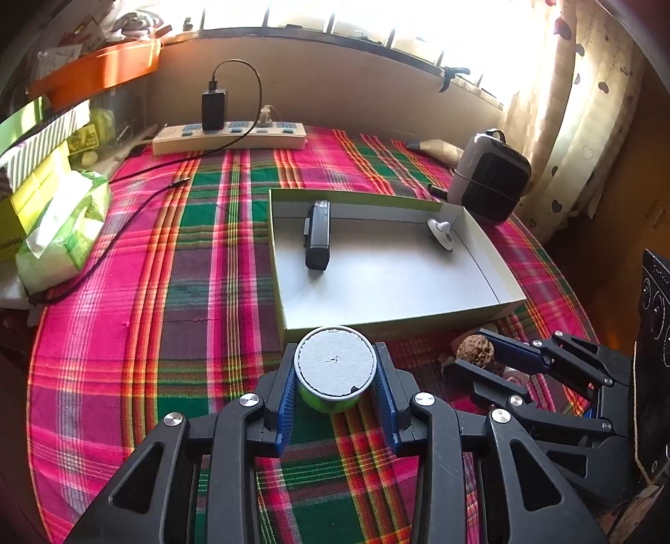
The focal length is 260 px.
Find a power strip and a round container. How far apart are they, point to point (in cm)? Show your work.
Power strip: at (180, 138), depth ≈ 29.2 cm
Round container: at (333, 359), depth ≈ 10.1 cm
Difference across the image ≈ 34.2 cm
Depth difference = 29.2 − 10.1 = 19.1 cm
Straight-line distance = √(difference across the image² + depth difference²) = √(34.2² + 19.1²) = 39.2 cm
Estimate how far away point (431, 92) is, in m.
0.466
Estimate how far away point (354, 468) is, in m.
0.128
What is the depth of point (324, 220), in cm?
21.6
